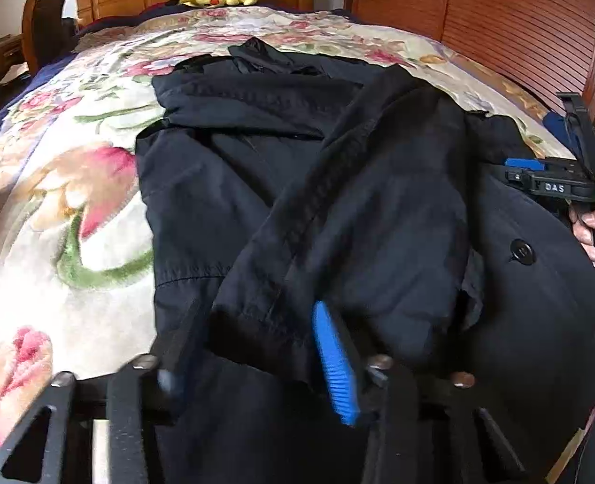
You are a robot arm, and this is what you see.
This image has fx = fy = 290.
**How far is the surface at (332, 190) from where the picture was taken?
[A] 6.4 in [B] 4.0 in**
A

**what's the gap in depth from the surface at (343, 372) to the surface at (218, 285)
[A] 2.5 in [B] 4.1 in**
A

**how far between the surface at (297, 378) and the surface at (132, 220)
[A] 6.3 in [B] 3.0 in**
A

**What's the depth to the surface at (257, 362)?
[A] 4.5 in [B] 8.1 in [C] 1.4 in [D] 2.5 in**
A

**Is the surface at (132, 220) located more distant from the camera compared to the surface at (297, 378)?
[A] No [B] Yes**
B

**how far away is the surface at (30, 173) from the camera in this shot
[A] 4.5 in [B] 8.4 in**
B

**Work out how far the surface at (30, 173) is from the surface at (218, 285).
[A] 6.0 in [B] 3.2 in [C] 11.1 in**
C

